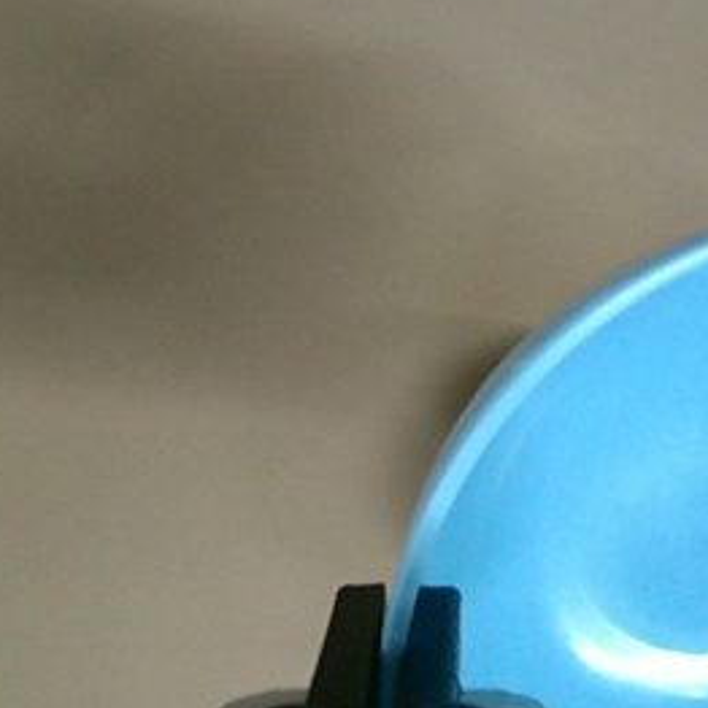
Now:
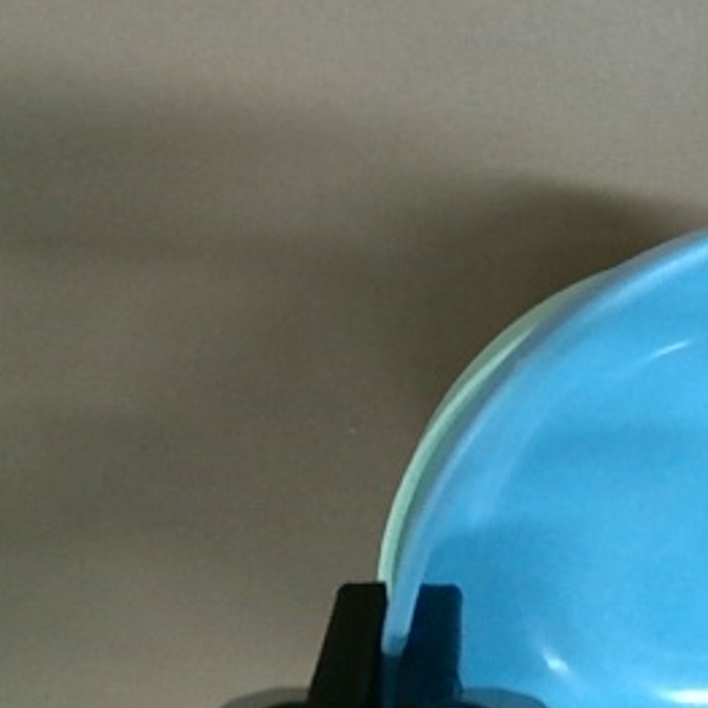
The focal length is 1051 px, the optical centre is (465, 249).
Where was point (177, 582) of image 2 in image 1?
[283, 512]
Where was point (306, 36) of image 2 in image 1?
[388, 227]
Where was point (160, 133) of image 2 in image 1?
[301, 278]
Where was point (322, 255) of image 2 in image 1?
[384, 338]
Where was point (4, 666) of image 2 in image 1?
[177, 563]
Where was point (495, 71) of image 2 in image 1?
[487, 244]
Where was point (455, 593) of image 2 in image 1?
on the gripper
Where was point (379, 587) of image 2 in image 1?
on the gripper
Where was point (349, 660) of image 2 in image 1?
on the gripper
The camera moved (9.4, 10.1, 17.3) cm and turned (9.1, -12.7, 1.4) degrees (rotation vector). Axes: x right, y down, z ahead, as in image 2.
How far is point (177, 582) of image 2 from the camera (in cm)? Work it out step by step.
Same point in image 1: (283, 512)
Lens distortion: small
Without the rotation = (283, 512) rotated by (-9.1, 12.7, -1.4) degrees = (524, 696)
Parallax in x = 524 - 177 = 347 px
Pixels from centre = 524 - 465 = 59 px
Depth = (focal length × move right - pixels from centre × move ahead) / parallax = (1051 × 9.4 - 59 × 17.3) / 347 = (9879.4 - 1020.7) / 347 = 8858.7 / 347 = 25.5 cm
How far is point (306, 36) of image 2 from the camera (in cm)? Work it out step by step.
Same point in image 1: (388, 227)
Lens distortion: small
Without the rotation = (388, 227) rotated by (-9.1, 12.7, -1.4) degrees = (625, 395)
Parallax in y = 395 - 36 = 359 px
Pixels from centre = 395 - 249 = 146 px
Depth = (focal length × move down - pixels from centre × move ahead) / parallax = (1051 × 10.1 - 146 × 17.3) / 359 = (10615.1 - 2525.8) / 359 = 8089.3 / 359 = 22.5 cm
